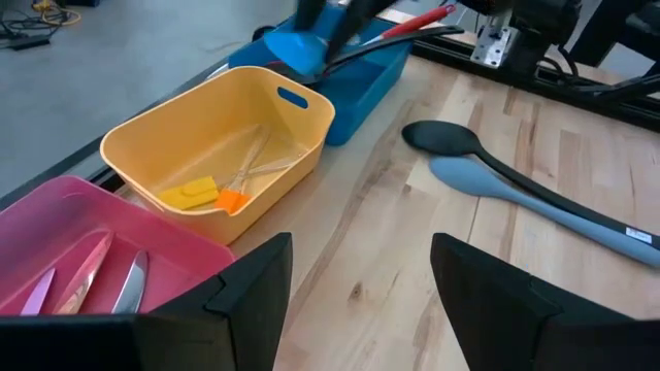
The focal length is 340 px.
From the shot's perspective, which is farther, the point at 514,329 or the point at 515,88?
the point at 515,88

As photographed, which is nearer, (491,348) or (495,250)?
(491,348)

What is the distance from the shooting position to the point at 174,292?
292mm

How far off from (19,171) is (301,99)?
1.724 metres

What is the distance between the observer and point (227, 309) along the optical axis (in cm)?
6.0

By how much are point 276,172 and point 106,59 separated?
2305mm

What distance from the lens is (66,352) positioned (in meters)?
0.037

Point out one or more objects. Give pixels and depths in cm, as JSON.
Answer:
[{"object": "orange handle", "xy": [230, 200], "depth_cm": 35.3}]

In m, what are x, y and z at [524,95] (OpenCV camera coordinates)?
(0.326, -0.159, 0.565)

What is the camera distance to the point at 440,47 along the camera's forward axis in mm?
618

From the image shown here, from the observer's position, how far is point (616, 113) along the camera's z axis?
532 millimetres

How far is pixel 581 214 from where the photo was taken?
38.3 cm

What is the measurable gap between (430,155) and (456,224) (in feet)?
0.361

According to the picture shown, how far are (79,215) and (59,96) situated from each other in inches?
79.96

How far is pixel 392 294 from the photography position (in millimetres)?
310

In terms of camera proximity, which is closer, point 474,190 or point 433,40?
point 474,190

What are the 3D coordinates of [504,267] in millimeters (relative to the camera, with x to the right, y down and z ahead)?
(41, 19, 79)

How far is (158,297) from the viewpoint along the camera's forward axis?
0.288m
